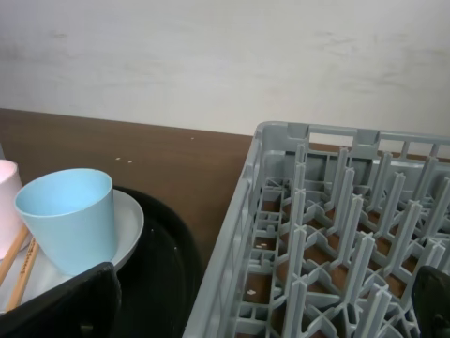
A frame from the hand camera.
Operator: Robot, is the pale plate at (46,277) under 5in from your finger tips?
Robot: Nope.
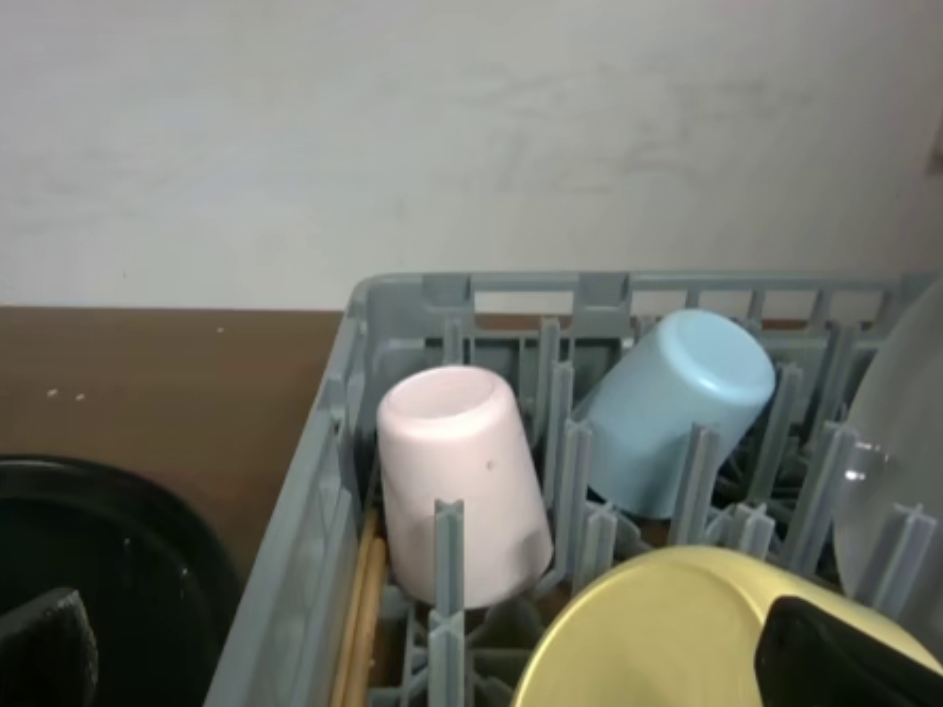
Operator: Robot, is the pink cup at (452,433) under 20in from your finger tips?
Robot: Yep.
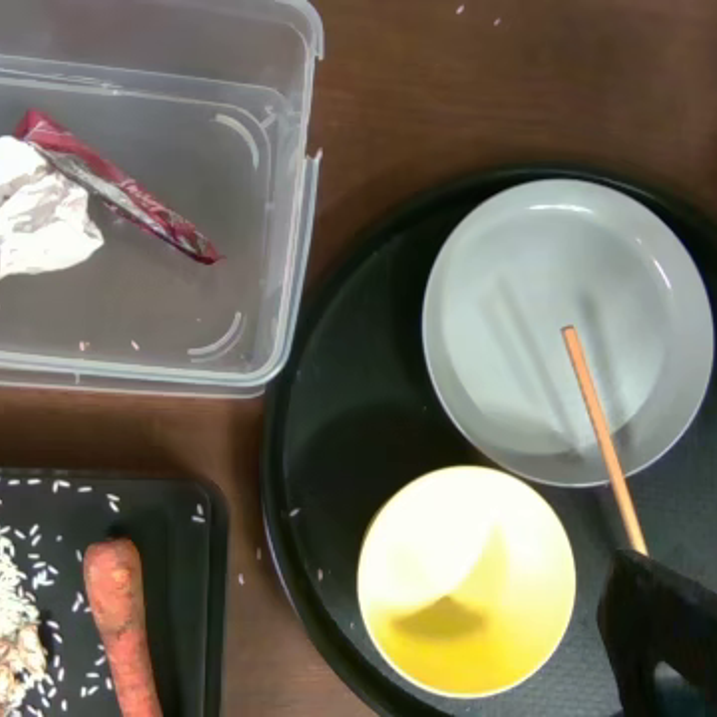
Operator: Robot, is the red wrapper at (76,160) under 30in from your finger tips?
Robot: Yep.
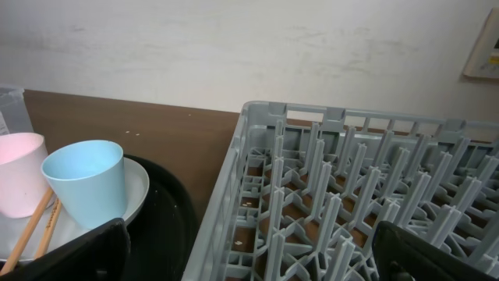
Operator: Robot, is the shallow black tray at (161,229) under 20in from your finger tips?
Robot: Yep.
